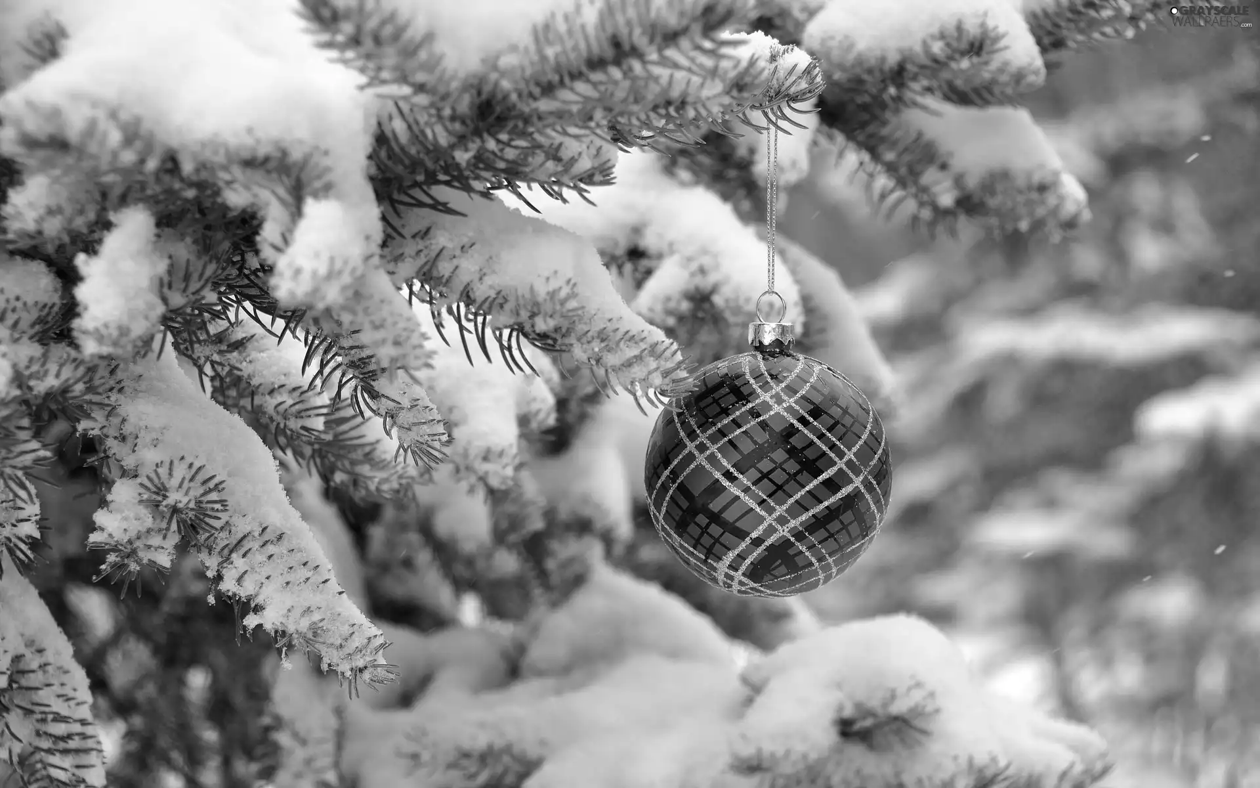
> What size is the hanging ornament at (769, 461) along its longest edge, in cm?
About 14.6 centimetres.
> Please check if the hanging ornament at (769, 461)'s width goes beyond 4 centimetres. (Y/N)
Y.
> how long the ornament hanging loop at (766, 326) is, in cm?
About 7.9 centimetres.
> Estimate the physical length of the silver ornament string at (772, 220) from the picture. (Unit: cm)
About 6.8 centimetres.
